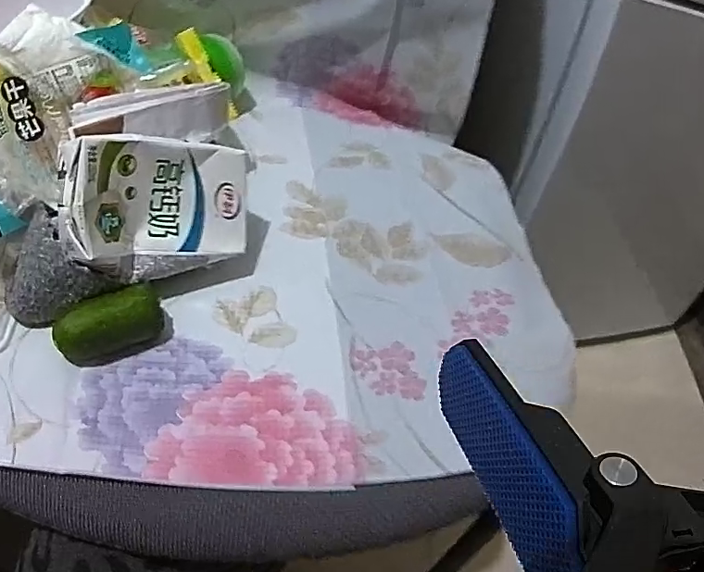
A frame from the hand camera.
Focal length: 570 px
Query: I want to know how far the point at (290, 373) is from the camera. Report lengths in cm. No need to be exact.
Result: I'd estimate 32cm.
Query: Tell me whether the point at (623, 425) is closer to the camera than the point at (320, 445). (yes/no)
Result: No.
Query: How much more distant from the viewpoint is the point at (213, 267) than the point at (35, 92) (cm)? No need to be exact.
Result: Just about 7cm.
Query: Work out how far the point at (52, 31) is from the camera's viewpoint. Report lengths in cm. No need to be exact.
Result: I'd estimate 30cm.
